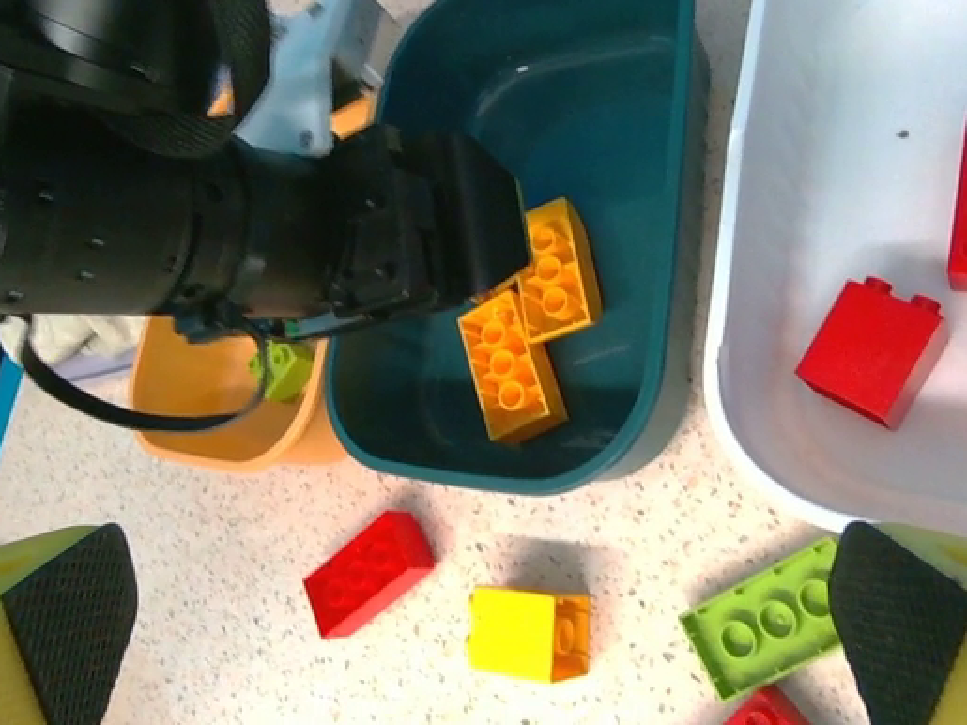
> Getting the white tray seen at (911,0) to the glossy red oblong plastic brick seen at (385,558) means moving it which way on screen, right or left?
Left.
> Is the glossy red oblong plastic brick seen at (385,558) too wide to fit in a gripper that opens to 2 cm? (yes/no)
Yes.
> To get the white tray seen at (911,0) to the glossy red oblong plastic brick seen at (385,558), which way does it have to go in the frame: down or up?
Down.
